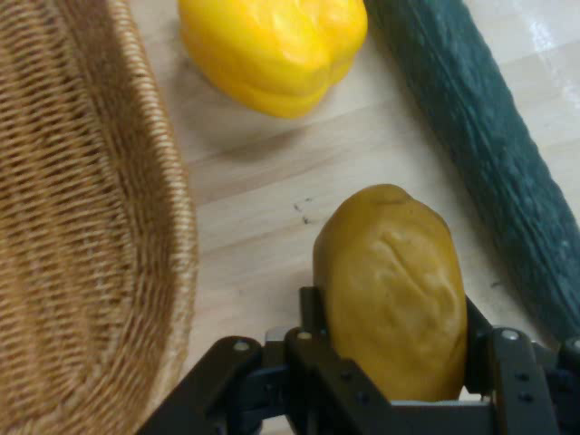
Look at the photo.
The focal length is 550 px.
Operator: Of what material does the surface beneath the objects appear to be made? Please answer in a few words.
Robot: Light-coloured wood
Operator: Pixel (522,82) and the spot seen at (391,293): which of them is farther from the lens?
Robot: pixel (522,82)
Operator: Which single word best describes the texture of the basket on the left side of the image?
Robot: Woven
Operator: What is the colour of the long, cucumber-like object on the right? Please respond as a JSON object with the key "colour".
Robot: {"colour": "dark green"}
